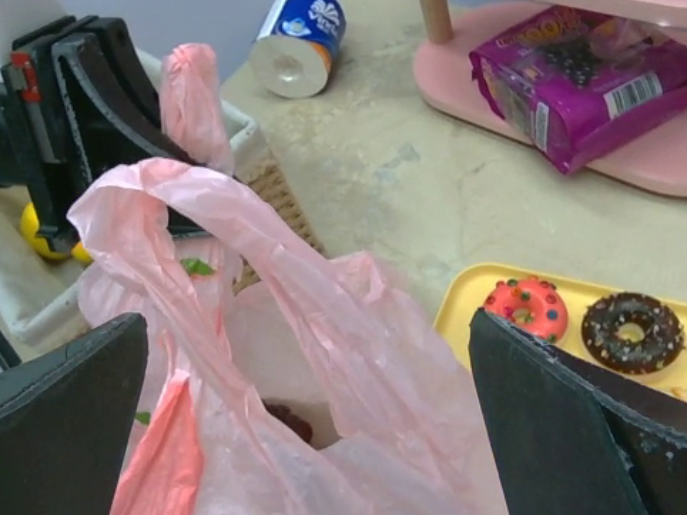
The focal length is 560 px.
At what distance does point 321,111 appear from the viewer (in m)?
0.717

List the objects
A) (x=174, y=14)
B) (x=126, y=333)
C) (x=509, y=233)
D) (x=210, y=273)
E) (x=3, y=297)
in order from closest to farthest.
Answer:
(x=126, y=333)
(x=210, y=273)
(x=3, y=297)
(x=509, y=233)
(x=174, y=14)

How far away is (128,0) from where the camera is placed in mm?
714

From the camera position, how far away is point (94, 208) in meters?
0.183

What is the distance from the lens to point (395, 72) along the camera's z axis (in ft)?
2.347

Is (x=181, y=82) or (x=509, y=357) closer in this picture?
(x=509, y=357)

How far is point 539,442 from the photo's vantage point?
10.7 cm

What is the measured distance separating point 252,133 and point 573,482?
397 mm

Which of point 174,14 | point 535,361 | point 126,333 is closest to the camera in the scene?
point 535,361

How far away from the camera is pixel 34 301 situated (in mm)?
452

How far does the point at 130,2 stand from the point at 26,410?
763 mm

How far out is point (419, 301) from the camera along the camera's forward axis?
52.0cm

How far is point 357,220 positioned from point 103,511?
19.50 inches

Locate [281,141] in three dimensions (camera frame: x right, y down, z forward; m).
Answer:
(-0.079, -0.146, 0.708)

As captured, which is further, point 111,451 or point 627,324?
point 627,324

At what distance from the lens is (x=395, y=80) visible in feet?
2.317

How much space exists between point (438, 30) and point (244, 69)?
0.310 meters

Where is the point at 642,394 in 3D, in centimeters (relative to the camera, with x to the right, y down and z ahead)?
(4.8, 2.2, 9.2)

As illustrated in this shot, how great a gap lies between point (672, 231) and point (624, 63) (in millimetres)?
150

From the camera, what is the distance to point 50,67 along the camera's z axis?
22.3 centimetres

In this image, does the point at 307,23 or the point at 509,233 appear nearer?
the point at 509,233

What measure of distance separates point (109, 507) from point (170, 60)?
7.50 inches

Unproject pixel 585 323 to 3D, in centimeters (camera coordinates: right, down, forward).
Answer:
(18.3, 5.0, 43.5)
